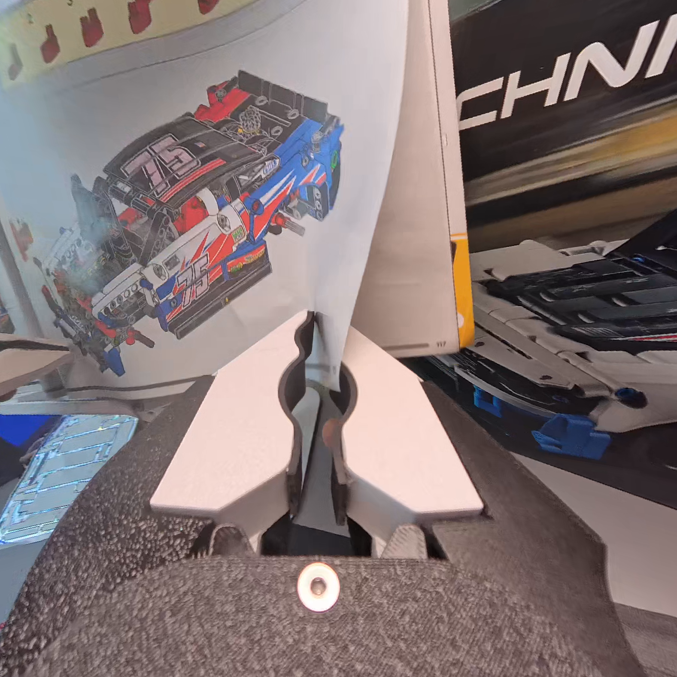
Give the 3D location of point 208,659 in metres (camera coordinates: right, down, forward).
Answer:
(-0.016, 0.040, 0.041)

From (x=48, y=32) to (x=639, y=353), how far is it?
0.29 metres

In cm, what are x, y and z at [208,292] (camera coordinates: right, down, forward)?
(-6.1, -2.2, 15.9)

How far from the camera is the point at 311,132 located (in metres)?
0.13

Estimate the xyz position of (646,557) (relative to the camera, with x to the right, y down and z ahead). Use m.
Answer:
(0.169, 0.121, 0.198)

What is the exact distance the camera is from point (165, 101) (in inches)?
5.64

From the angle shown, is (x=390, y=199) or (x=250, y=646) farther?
(x=390, y=199)

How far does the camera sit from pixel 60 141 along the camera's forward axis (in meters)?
0.16

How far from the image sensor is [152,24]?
137 mm

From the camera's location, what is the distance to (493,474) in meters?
0.07

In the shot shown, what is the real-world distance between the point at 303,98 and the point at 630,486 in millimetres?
274

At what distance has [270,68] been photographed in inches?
5.12

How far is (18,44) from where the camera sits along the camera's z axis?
155 mm

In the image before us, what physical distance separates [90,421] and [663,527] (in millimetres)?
614

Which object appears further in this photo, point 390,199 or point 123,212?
point 123,212

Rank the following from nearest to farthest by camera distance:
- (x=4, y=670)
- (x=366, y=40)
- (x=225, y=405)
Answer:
1. (x=4, y=670)
2. (x=225, y=405)
3. (x=366, y=40)

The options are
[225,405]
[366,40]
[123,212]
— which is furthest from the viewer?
[123,212]

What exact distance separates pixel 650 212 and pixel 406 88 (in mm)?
92

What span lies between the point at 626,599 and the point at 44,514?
0.55 m

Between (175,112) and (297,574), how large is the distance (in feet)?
0.56

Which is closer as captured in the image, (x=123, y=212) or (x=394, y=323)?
(x=394, y=323)

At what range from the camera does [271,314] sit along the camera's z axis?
0.494 feet

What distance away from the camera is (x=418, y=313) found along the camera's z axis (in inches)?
5.34
